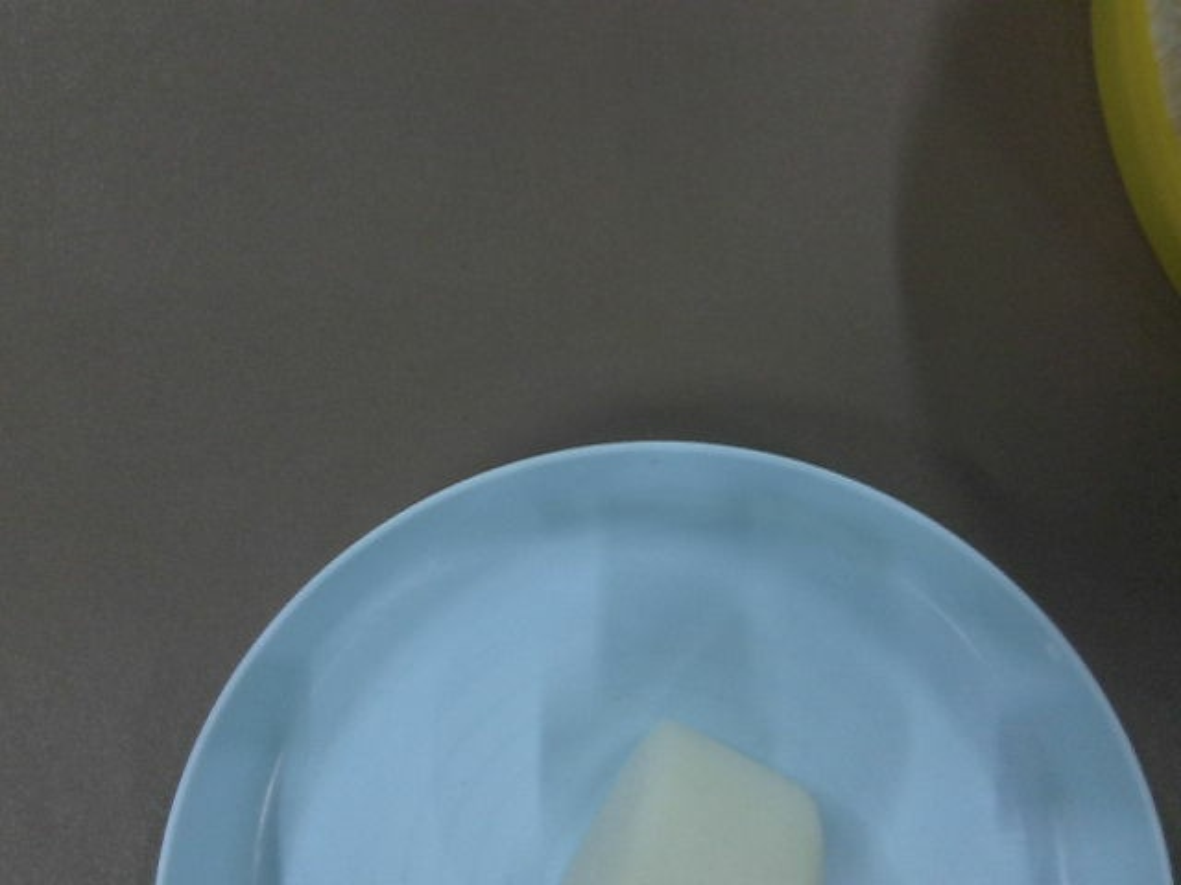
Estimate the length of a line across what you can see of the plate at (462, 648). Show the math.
Actual size ≈ 15.3 cm
Edges: (240, 663), (1082, 663)
Apparent size = 1082 - 240 = 842 px
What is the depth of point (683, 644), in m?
0.174
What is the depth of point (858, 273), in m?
0.180
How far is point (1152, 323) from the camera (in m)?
0.178
